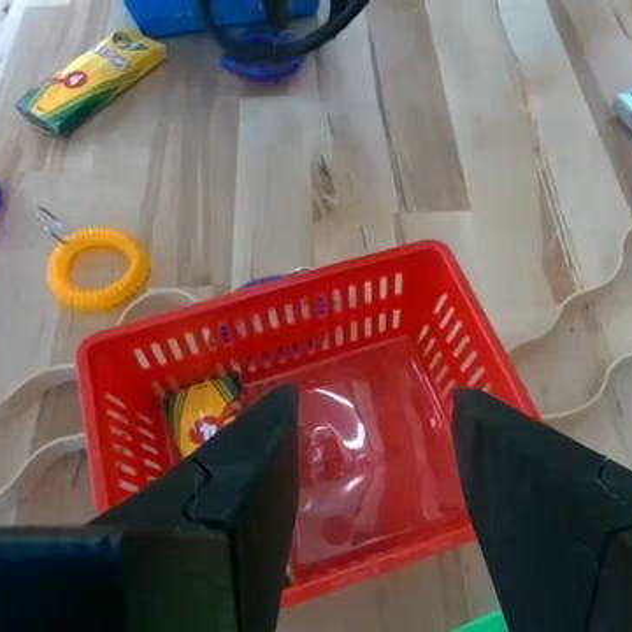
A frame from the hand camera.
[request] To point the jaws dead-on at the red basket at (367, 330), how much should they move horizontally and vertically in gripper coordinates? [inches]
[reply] right 0.4, down 1.6
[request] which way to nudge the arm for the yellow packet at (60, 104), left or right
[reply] left
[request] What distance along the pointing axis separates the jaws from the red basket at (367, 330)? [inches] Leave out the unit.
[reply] 6.0
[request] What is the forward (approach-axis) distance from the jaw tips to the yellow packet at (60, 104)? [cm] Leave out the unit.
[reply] 27.4
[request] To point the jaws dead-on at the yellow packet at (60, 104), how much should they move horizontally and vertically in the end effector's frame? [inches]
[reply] left 6.8, up 2.4
